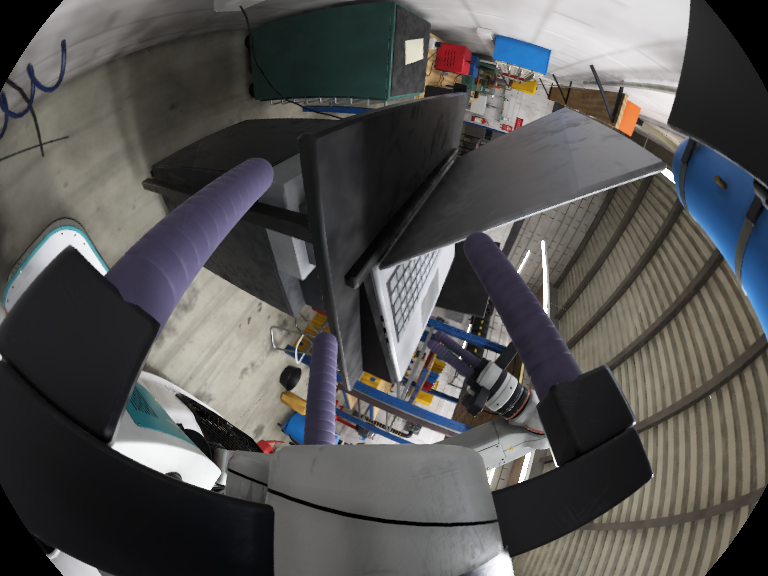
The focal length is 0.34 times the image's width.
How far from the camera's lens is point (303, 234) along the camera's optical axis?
48.1cm

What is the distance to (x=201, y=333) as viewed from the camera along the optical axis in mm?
1466

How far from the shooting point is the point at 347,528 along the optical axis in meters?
0.03

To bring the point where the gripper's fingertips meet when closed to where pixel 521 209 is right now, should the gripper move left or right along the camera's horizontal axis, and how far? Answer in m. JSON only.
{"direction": "right", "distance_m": 0.117}

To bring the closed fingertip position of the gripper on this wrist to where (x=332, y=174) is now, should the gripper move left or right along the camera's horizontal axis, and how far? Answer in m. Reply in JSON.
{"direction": "left", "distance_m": 0.019}

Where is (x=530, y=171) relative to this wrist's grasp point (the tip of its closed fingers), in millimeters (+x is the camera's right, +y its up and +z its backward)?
(158, 97, -68)

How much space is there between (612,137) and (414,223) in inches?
9.85

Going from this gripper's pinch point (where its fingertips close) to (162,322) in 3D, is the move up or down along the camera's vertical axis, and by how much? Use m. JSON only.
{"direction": "down", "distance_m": 0.023}

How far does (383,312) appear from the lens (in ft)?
1.08

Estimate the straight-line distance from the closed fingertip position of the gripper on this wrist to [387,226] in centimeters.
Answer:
16.9

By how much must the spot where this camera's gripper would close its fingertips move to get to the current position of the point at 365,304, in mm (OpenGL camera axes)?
(-6, -36, -174)

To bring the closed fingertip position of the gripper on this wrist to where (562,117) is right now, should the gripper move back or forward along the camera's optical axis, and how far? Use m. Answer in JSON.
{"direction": "forward", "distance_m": 0.144}

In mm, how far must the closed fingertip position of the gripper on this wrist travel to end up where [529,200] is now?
139

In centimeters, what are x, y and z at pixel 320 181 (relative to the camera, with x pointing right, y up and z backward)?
(-4.1, 6.8, -15.4)

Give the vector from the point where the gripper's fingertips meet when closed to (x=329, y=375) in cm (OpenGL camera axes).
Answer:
(-1.6, -6.8, -0.5)

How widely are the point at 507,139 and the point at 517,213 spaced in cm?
32.0

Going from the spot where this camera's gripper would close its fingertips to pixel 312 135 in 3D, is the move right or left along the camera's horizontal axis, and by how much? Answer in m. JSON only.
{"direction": "left", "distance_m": 0.026}

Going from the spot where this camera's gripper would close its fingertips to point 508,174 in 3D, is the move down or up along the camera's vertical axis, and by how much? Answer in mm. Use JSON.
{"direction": "up", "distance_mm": 105}

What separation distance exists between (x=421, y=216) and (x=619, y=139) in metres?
0.25

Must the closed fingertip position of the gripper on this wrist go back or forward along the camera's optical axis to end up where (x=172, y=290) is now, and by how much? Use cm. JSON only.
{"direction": "back", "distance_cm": 9.9}
